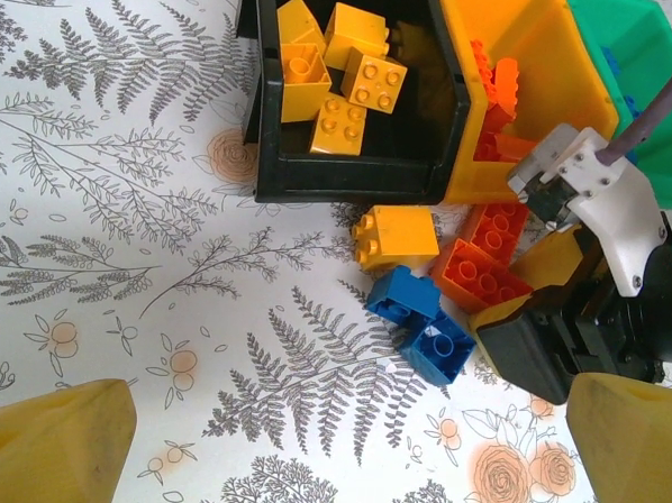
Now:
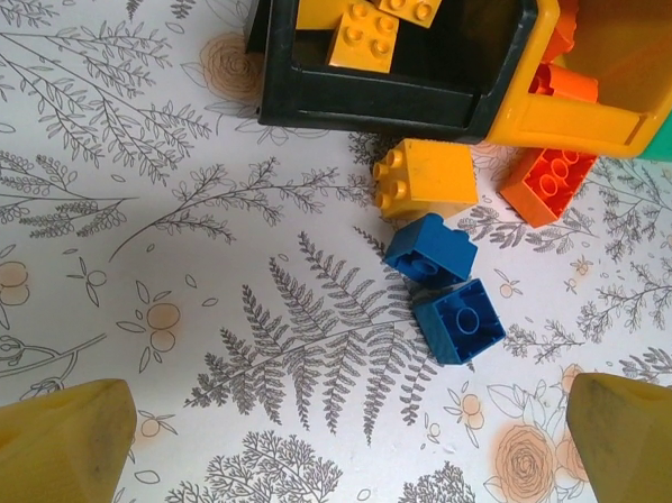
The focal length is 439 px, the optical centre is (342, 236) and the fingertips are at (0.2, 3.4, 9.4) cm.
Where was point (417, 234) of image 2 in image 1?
[389, 283]
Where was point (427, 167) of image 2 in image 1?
[394, 227]
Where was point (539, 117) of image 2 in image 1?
[488, 179]
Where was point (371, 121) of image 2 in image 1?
[346, 194]
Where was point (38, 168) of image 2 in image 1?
[84, 248]
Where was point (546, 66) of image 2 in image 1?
[492, 136]
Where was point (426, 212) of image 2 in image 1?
[396, 265]
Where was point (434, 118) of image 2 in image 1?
[397, 187]
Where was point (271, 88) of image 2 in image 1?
[263, 174]
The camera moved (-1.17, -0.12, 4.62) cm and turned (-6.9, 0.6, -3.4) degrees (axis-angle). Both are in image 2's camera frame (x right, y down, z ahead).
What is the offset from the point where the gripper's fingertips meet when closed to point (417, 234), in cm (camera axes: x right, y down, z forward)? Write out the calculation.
Same point in image 1: (389, 283)
Lens distortion: small
Without the rotation = (389, 283) rotated by (6.9, -0.6, 3.4) degrees = (383, 233)
Shift in x = 383 − 417 = -34 px
Pixels from centre = 383 − 342 = 41 px
Depth = (focal length × move right − pixels from centre × move ahead) ÷ shift = (439 × (-1.17) − 41 × 4.62) ÷ (-34) = (-513.63 − 189.42) ÷ (-34) = -703.05 ÷ (-34) = 20.7 cm
Right of the camera = (x − centre x) × depth ÷ focal length = (417 − 342) × 20.7 ÷ 439 = 3.5 cm
Down from the camera = (y − centre y) × depth ÷ focal length = (234 − 236) × 20.7 ÷ 439 = -0.1 cm
From the fingertips = (right, down, depth) − fingertips = (3.5, -0.1, 20.7) − (0.2, 3.4, 9.4) = (3.3, -3.5, 11.3) cm
Between the fingers? no
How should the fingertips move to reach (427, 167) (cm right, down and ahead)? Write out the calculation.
Same point in image 1: (394, 227)
Lens distortion: small
Without the rotation = (394, 227) rotated by (6.9, -0.6, 3.4) degrees = (392, 177)
Shift in x = 392 − 427 = -35 px
Pixels from centre = 392 − 342 = 50 px
Depth = (focal length × move right − pixels from centre × move ahead) ÷ shift = (439 × (-1.17) − 50 × 4.62) ÷ (-35) = (-513.63 − 231) ÷ (-35) = -744.63 ÷ (-35) = 21.3 cm
Right of the camera = (x − centre x) × depth ÷ focal length = (427 − 342) × 21.3 ÷ 439 = 4.1 cm
Down from the camera = (y − centre y) × depth ÷ focal length = (167 − 236) × 21.3 ÷ 439 = -3.3 cm
From the fingertips = (right, down, depth) − fingertips = (4.1, -3.3, 21.3) − (0.2, 3.4, 9.4) = (3.9, -6.7, 11.9) cm
Between the fingers? no
